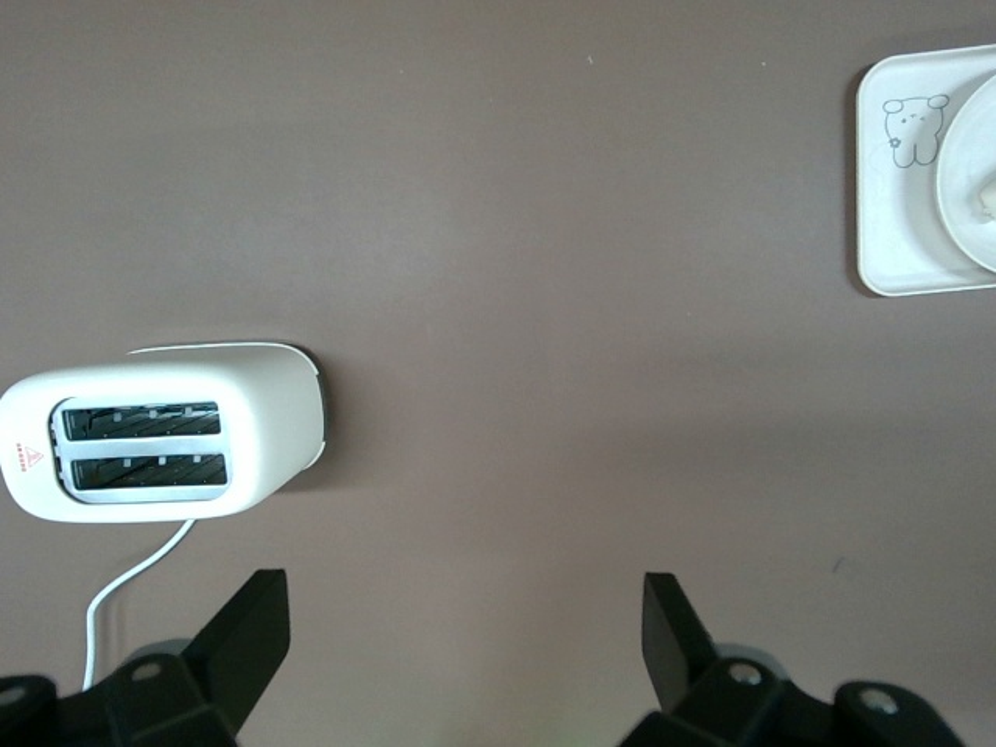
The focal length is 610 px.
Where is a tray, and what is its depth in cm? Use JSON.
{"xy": [890, 218], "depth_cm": 58.0}
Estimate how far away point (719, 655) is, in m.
0.12
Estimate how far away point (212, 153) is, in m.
0.60
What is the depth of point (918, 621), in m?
0.65
